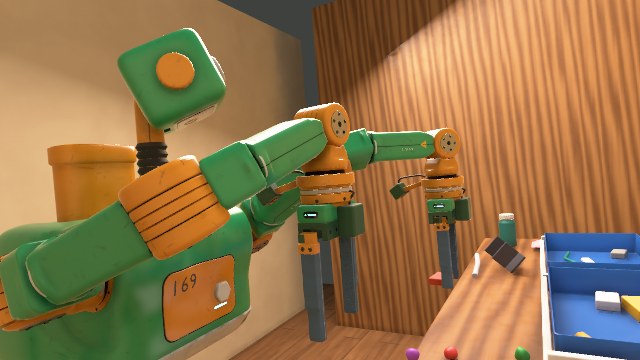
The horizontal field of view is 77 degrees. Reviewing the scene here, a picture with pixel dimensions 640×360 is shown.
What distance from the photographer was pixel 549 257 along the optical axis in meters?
1.386

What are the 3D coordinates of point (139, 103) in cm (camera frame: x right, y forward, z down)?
(-24.0, 53.3, -10.2)

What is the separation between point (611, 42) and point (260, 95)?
2.147m

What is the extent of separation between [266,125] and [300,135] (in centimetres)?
265.8

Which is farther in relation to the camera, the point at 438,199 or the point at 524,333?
the point at 524,333

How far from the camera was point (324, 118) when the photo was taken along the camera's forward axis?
1.467 ft

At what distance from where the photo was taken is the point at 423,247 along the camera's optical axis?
2.588 m

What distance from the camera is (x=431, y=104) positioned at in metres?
2.511

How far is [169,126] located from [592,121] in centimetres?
227.9

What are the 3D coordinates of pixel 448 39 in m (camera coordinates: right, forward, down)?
(0.782, 2.441, -0.856)

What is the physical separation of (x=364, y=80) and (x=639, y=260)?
1.860 metres

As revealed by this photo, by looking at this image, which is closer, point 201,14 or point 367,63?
point 201,14

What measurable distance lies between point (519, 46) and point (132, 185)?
2.448m

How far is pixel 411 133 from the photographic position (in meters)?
0.642

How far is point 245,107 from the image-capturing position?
2813 millimetres

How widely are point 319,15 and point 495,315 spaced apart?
242.2 cm

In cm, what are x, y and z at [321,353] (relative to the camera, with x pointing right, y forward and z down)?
(0.9, 249.7, 108.1)

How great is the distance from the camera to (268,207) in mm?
663

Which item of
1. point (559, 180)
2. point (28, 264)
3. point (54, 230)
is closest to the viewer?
point (28, 264)

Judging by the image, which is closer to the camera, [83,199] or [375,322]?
[83,199]

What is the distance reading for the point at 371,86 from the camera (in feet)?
8.833

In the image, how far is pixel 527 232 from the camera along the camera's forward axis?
90.44 inches

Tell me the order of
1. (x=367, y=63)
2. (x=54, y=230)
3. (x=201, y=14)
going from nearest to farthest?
(x=54, y=230)
(x=201, y=14)
(x=367, y=63)
